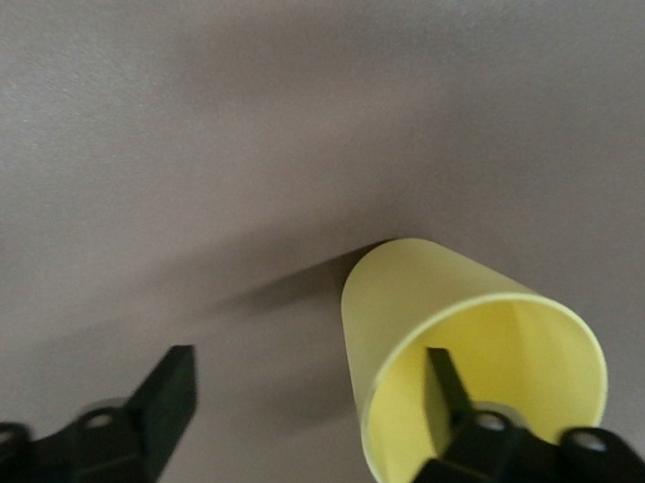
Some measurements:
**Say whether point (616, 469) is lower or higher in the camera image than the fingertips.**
lower

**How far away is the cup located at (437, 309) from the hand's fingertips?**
5.8 centimetres

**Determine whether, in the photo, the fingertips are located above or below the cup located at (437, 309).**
below

